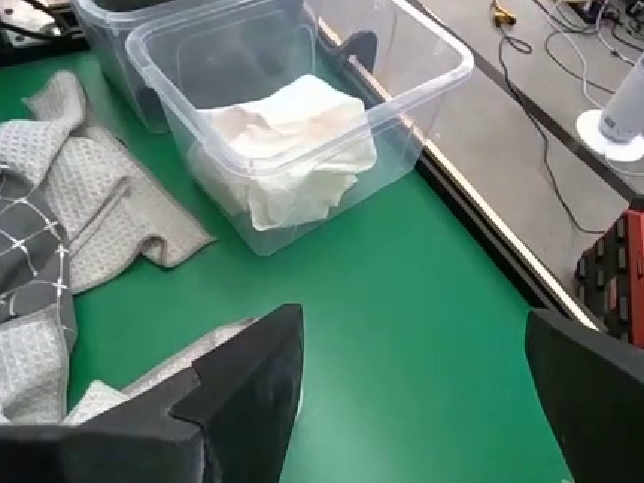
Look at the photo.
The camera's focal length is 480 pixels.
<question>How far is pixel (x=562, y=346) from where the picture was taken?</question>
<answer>As far as I can tell, pixel (x=562, y=346) is 3.4 inches from the camera.</answer>
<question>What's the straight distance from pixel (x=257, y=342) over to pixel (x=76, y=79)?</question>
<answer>The distance separating pixel (x=257, y=342) and pixel (x=76, y=79) is roughly 21.4 inches.</answer>
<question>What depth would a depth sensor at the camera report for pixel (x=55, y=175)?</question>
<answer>Pixel (x=55, y=175) has a depth from the camera of 18.2 inches.</answer>
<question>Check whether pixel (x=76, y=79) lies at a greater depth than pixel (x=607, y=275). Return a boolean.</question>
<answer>False</answer>
